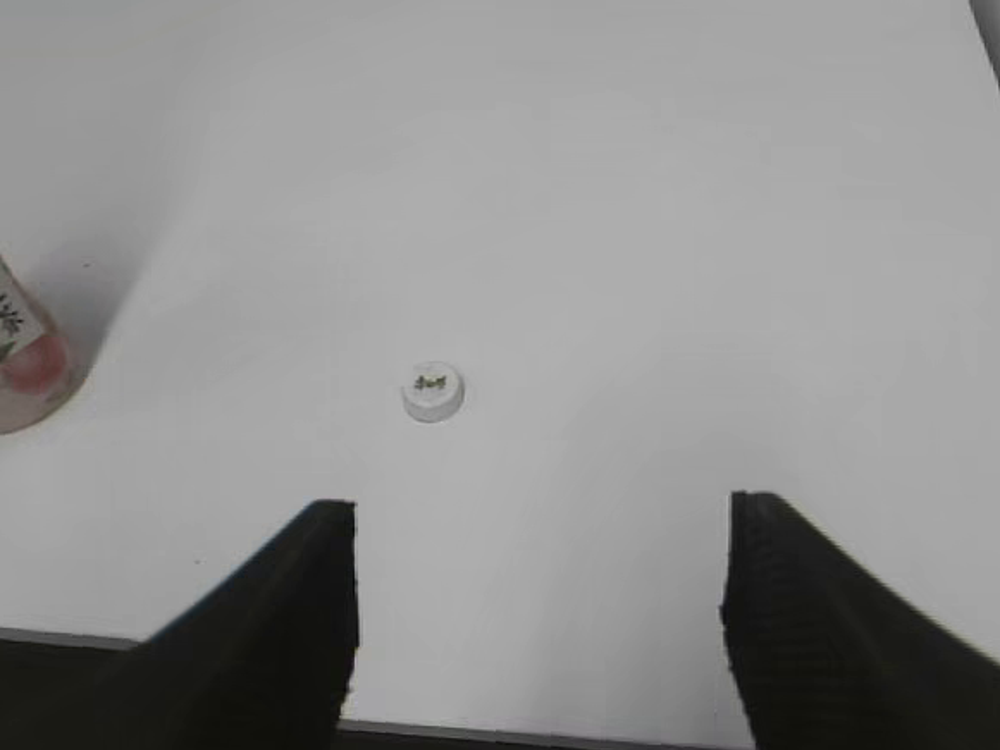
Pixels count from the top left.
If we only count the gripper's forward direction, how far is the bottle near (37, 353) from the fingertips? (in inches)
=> 10.0 inches
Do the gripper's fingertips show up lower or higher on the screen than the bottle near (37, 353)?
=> lower
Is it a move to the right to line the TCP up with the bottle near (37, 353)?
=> no
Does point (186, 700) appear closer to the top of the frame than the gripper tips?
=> no
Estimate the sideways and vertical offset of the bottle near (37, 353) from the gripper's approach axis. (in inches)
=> left by 8.7 inches, down by 2.8 inches
